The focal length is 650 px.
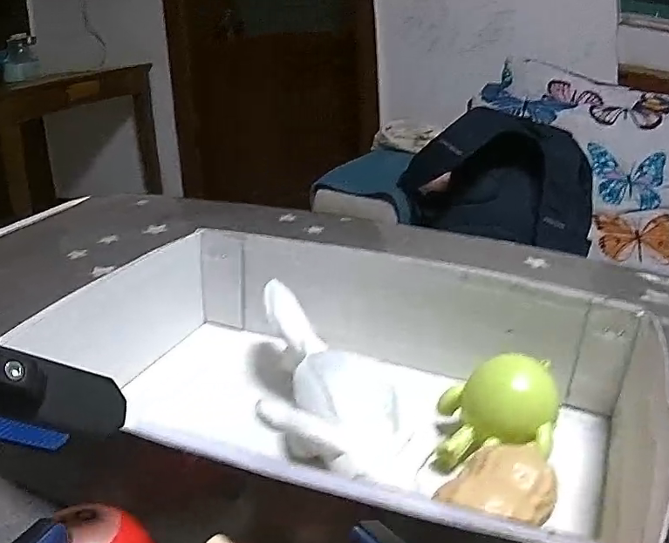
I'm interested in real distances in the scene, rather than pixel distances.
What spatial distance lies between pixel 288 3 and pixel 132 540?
2.49 meters

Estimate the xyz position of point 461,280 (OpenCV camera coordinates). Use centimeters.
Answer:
(7.0, 0.3, 35.5)

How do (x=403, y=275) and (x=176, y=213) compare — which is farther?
(x=176, y=213)

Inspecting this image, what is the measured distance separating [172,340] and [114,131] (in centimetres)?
248.9

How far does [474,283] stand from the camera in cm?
35.2

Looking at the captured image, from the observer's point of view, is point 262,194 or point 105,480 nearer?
point 105,480

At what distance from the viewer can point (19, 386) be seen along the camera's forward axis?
0.477 ft

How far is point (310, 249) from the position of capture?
15.18 inches

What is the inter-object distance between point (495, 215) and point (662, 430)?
3.730 ft

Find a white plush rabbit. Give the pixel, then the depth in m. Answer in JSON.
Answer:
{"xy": [339, 400], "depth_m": 0.276}

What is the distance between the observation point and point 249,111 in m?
2.60

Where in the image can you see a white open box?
(636, 435)

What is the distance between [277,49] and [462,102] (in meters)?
0.83

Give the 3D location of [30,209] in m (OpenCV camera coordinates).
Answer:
(-1.012, -0.235, 2.022)

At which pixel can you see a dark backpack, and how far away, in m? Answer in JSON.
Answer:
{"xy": [496, 182], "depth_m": 1.328}

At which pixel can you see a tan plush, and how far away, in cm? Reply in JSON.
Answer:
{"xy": [501, 492], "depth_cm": 23.2}

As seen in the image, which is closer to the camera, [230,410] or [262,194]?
[230,410]

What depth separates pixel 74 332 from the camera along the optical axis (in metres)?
0.32

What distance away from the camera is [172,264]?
1.282 feet

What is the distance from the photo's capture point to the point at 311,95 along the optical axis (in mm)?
2466

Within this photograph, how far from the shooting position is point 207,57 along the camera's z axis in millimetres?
2496
